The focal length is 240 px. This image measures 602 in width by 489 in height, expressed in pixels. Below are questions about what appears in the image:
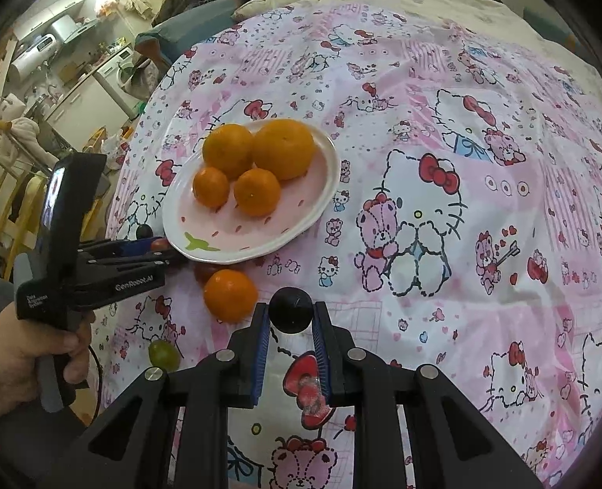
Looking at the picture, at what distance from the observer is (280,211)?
232mm

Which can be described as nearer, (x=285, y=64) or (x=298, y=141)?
(x=298, y=141)

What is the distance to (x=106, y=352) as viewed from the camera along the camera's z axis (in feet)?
0.615

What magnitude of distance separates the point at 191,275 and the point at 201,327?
0.181 ft

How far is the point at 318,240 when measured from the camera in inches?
7.87

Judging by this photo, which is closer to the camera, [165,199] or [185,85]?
[165,199]

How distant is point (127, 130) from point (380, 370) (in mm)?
2636

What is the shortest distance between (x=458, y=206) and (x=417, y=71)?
10.54 inches

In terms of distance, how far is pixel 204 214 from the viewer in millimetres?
250

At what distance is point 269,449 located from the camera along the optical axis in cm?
12.0

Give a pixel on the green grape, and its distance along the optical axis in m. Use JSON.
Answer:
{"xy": [163, 354], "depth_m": 0.167}

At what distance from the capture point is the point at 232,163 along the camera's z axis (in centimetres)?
23.9

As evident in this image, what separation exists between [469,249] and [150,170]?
1.258 ft

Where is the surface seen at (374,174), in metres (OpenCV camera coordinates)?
(0.069, -0.066, 0.211)

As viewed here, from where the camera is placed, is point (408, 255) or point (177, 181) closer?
point (408, 255)

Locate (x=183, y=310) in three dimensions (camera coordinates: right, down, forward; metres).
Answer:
(-0.111, 0.063, 0.203)

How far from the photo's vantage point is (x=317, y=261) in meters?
0.191

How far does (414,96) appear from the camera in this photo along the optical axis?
252mm

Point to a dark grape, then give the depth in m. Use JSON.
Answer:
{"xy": [291, 310], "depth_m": 0.111}
